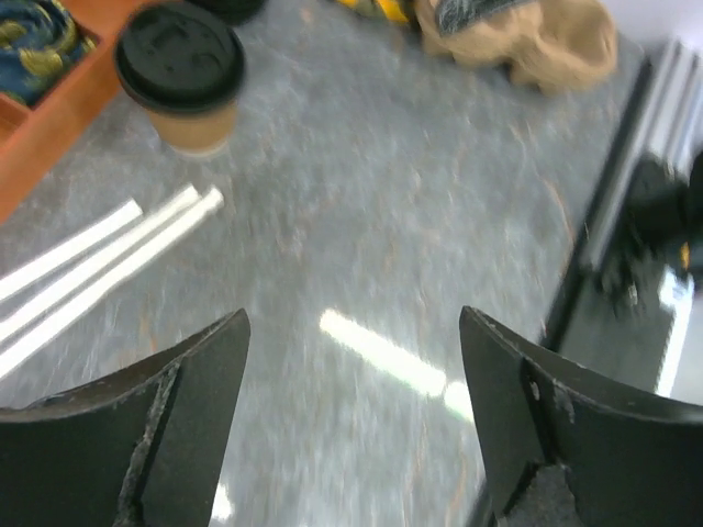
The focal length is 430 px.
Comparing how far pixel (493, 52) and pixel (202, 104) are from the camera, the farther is pixel (493, 52).
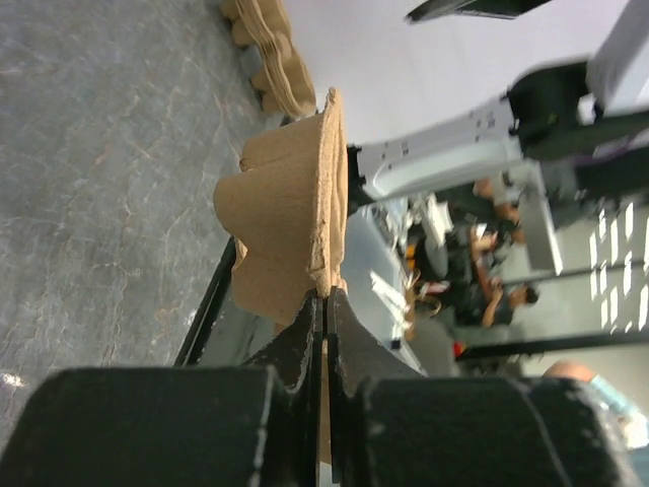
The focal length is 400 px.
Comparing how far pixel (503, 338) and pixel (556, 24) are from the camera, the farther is pixel (503, 338).
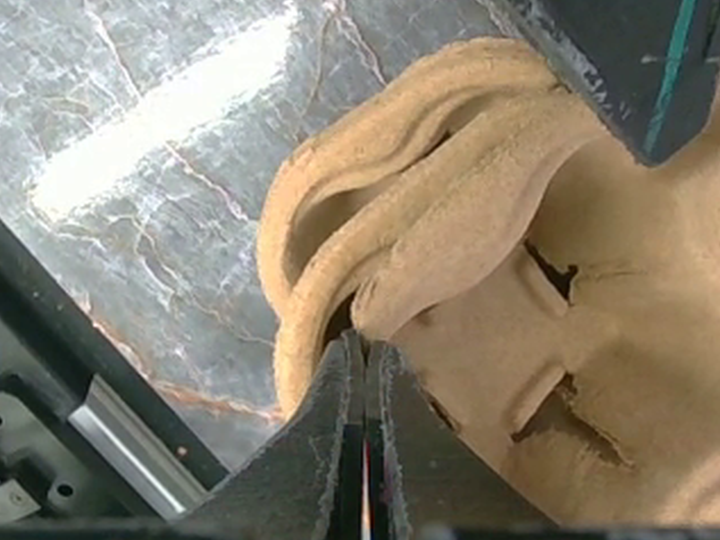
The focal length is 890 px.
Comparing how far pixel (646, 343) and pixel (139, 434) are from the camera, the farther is pixel (139, 434).
